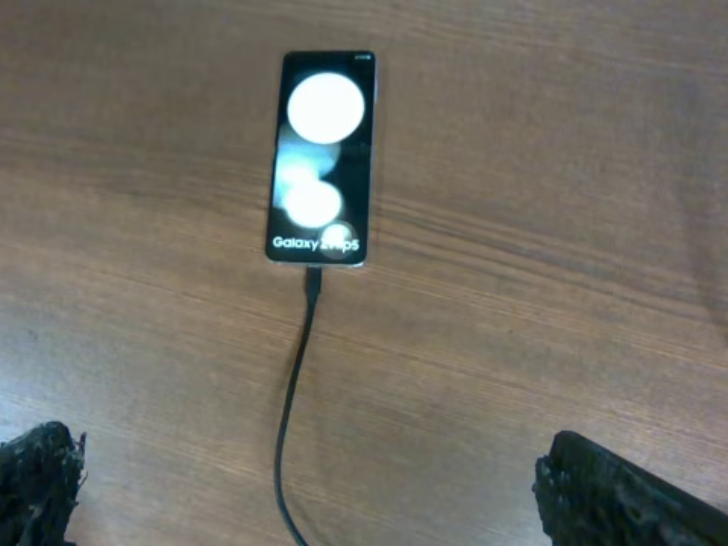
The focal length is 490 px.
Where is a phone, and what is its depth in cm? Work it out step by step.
Pixel: (316, 234)
Edge pixels: (275, 154), (370, 159)
Size in the image = √((370 - 275)² + (159 - 154)²) = 95 px
True size ≈ 6.9 cm
Distance from the camera = focal length · true size / size in the image = 490 · 6.9 / 95 = 35.6 cm
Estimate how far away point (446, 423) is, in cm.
31.3
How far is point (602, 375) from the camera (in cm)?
31.0
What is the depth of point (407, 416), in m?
0.32
